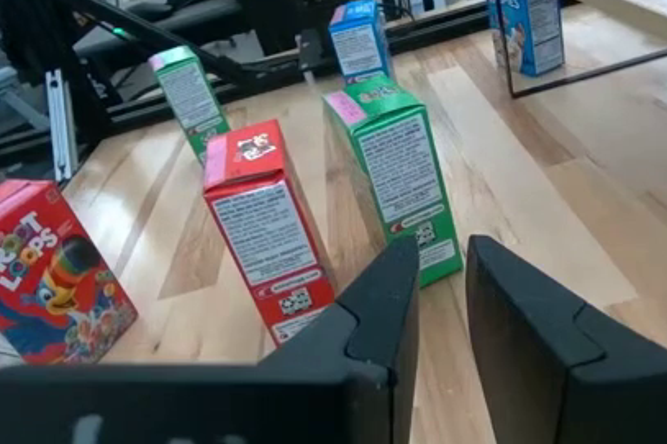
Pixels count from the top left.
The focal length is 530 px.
The horizontal direction the red box seen at [5, 262] must move in the image to reach the green cereal box seen at [377, 115] is right.
The green cereal box seen at [377, 115] is the target; the vertical direction the red box seen at [5, 262] needs to travel in the image is up.
